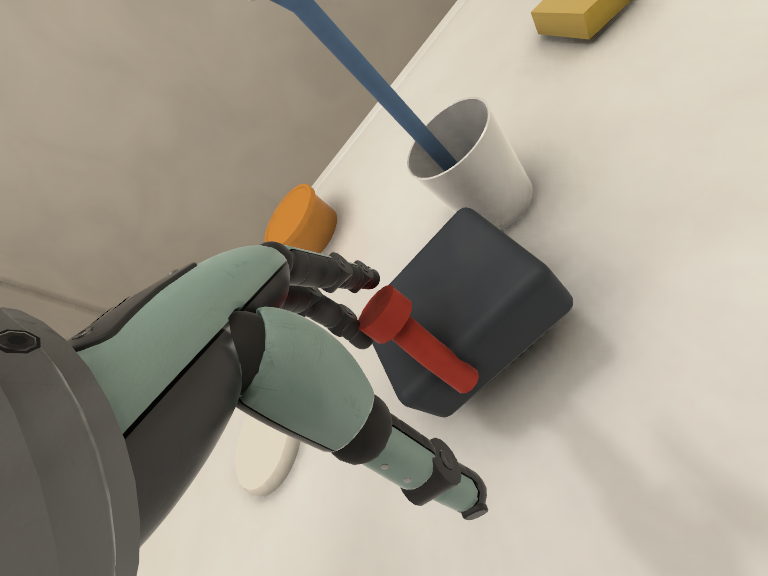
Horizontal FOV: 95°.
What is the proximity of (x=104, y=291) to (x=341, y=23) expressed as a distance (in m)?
2.008

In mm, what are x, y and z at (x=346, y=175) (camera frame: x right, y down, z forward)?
(-57, -172, 535)

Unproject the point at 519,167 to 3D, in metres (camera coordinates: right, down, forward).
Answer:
(0.103, -0.091, 0.264)

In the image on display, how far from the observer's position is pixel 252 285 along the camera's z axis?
8.7 centimetres

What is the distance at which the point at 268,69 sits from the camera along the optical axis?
173.9cm

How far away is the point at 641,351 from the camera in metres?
0.192

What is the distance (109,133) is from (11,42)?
40.5 cm

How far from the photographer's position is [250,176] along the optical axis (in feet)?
6.563

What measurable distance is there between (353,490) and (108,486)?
0.925ft

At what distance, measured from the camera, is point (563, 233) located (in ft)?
0.829

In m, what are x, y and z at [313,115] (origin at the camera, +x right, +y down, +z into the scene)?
(-0.390, -0.954, 1.932)

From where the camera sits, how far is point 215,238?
2136mm

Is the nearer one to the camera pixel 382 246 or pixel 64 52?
pixel 382 246

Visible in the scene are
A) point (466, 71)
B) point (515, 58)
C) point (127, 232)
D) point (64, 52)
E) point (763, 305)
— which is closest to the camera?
point (763, 305)

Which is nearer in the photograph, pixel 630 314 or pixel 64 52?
pixel 630 314

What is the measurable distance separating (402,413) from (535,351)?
0.116 metres

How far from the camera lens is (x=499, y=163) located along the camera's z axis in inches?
9.57

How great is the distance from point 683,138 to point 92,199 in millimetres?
2336

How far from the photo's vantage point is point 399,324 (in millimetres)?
169

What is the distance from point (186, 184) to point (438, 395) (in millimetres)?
2132

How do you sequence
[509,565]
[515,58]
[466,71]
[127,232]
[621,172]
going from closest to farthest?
[509,565] < [621,172] < [515,58] < [466,71] < [127,232]

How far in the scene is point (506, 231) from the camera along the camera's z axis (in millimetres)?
288

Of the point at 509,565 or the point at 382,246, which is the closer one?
the point at 509,565
